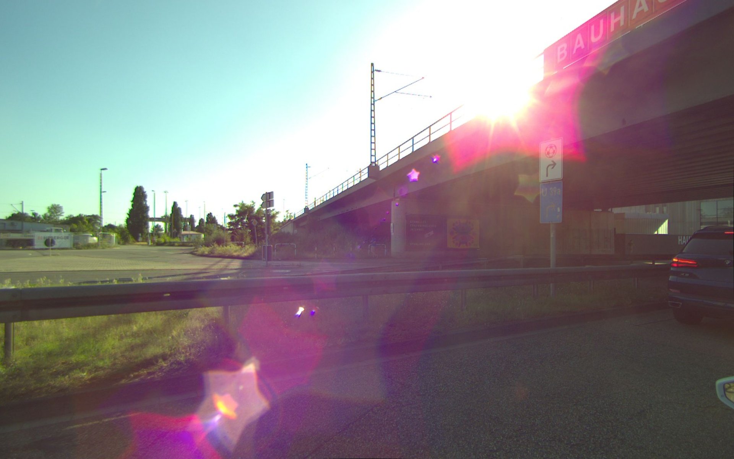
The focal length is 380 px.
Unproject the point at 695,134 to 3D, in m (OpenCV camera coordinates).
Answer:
(11.87, -3.43, 13.71)

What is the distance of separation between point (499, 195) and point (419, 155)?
13509 millimetres

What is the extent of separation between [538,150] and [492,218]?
26883 millimetres

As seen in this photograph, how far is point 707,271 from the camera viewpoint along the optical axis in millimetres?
6006

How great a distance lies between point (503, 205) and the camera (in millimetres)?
35367

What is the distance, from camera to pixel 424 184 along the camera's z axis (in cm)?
2633

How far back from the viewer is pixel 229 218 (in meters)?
53.5

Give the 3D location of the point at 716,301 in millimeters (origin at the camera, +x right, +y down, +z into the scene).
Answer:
(5303, 1018, 5765)

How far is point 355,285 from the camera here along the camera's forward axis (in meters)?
5.21

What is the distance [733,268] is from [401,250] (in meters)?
25.0

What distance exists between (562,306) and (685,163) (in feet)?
57.7

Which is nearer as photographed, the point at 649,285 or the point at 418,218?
the point at 649,285

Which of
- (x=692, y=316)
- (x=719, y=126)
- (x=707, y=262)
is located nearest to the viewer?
(x=707, y=262)

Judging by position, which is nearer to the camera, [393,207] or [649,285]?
[649,285]

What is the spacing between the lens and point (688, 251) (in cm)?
615

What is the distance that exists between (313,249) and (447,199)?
12574 mm

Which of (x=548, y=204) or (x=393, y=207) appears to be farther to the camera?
(x=548, y=204)

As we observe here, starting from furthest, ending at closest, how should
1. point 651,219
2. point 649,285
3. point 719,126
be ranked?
point 651,219 → point 719,126 → point 649,285

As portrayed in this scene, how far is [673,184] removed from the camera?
2618 centimetres

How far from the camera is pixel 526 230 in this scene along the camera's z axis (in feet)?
120

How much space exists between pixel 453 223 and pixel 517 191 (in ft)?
19.1

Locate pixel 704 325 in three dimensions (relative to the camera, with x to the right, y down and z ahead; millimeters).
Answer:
(5718, 1525, 6429)

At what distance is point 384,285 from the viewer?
214 inches
